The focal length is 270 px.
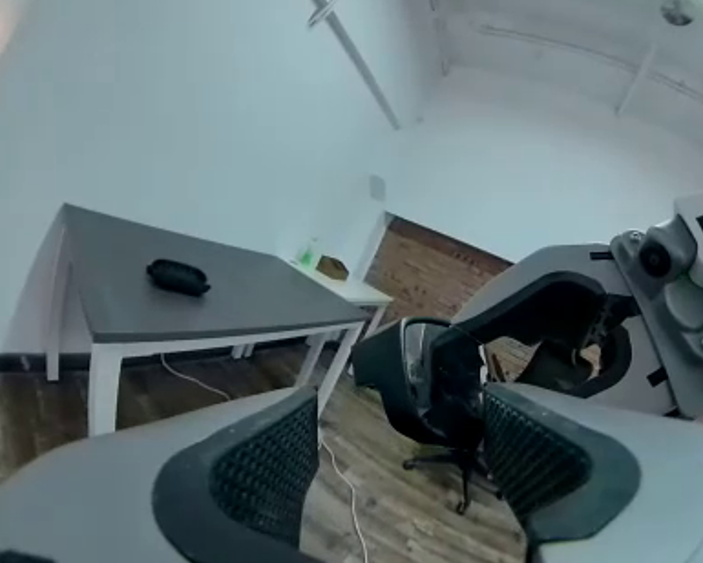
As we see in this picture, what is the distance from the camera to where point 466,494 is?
1274mm

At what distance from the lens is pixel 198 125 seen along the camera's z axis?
3.391 ft

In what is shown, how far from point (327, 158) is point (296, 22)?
838mm

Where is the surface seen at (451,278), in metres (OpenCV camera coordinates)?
(0.829, -0.015, 2.185)

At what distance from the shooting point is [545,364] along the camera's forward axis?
136.0 cm

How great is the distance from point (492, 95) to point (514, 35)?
56.1 centimetres

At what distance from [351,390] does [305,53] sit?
2229 mm

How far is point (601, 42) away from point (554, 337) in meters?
2.410

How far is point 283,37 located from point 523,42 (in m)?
1.837

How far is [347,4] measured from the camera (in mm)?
1112

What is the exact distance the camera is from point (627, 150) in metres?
1.346

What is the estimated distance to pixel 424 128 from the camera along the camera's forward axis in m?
2.196

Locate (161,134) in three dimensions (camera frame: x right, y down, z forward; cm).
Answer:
(-78.7, -56.2, 93.9)

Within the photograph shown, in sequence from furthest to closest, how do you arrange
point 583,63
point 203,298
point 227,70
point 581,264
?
1. point 583,63
2. point 227,70
3. point 203,298
4. point 581,264

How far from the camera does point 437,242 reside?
225.5 centimetres

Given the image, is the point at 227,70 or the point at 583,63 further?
the point at 583,63

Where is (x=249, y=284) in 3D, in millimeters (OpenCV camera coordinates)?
(-390, 14, 1050)

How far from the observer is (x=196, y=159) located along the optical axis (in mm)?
1111

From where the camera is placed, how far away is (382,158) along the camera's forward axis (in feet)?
7.176

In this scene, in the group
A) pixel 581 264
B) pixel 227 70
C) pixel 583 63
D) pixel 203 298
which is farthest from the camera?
pixel 583 63

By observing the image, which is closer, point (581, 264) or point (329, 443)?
point (581, 264)

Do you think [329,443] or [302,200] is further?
[302,200]

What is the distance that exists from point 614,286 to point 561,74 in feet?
8.531
